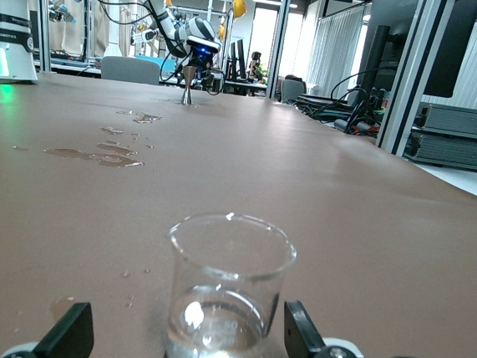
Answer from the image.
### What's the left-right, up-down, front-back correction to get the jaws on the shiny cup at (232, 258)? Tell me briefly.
That's 26 millimeters to the right, 3 millimeters up and 65 millimeters forward.

